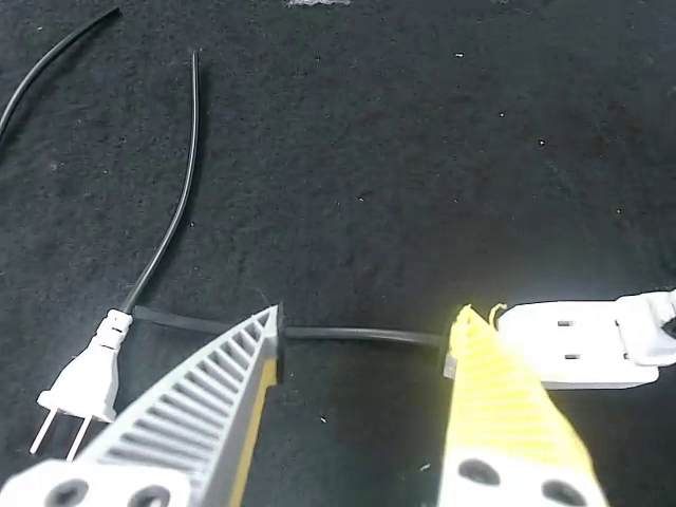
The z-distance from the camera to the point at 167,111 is 22.8 cm.
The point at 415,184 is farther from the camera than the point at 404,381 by 3.6 cm.
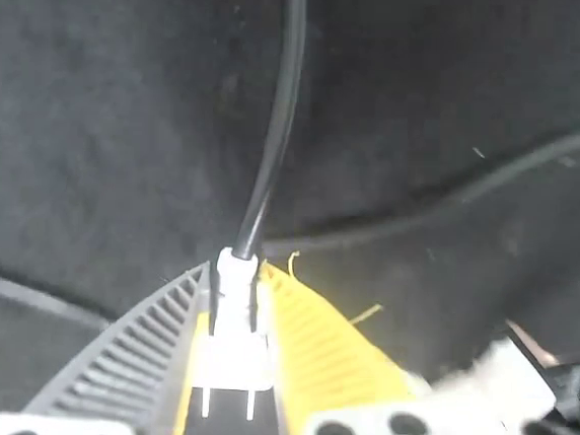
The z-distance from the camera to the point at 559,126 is 16.7 cm.
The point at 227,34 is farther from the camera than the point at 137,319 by 2.5 cm.
